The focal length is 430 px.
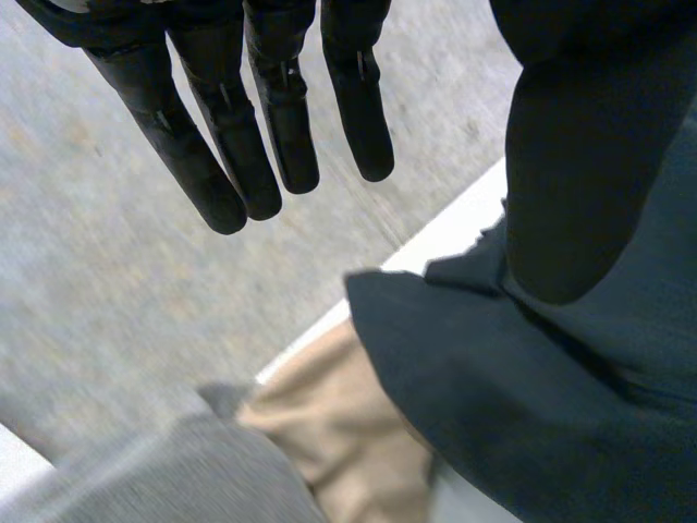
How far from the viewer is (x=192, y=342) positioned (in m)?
0.61

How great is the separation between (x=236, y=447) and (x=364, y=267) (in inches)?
15.98

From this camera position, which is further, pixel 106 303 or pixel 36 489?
pixel 106 303

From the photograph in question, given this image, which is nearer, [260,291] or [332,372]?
[332,372]

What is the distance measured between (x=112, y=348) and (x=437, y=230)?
1.616 ft

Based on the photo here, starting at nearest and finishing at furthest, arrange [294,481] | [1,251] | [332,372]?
[294,481], [332,372], [1,251]

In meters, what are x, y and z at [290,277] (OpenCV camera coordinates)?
(-0.088, 0.018, 0.635)

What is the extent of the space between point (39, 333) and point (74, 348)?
0.147ft

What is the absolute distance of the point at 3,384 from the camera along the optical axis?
21.59 inches

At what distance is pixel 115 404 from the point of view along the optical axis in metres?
0.59

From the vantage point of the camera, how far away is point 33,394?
559mm

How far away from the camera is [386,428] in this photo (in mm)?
294

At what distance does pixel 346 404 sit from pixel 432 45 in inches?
22.55

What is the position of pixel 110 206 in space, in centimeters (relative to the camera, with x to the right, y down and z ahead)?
(-31.4, -7.7, 55.8)

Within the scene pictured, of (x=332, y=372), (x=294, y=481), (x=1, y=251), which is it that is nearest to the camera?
(x=294, y=481)

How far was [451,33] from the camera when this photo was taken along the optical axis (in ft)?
2.17

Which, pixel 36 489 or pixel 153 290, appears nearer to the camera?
pixel 36 489

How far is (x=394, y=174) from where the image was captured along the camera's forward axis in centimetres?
66.2

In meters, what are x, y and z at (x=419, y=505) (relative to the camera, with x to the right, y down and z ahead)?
(0.039, 0.135, 0.238)

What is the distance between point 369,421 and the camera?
0.987 ft

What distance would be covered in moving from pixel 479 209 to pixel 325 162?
0.23 m

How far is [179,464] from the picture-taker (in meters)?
0.28

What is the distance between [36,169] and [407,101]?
0.52 meters
